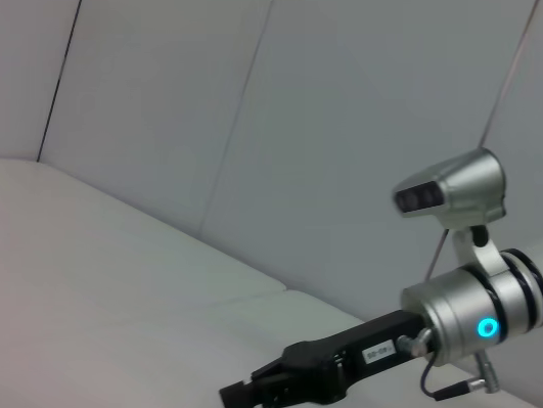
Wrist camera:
Question: Would the spot at pixel (89,141) be farther from the viewpoint than the spot at pixel (522,387)?
Answer: Yes

Question: Of the spot at pixel (47,190) and the spot at pixel (28,148), which lies nearer to the camera?
Answer: spot at pixel (47,190)

Question: Range to the spot at pixel (12,310), in inches?
Answer: 22.1

Question: Is the spot at pixel (220,184) less than 90 in out from the lens?
Answer: Yes

Question: Camera distance of the spot at pixel (155,141), in inches?
Answer: 43.2

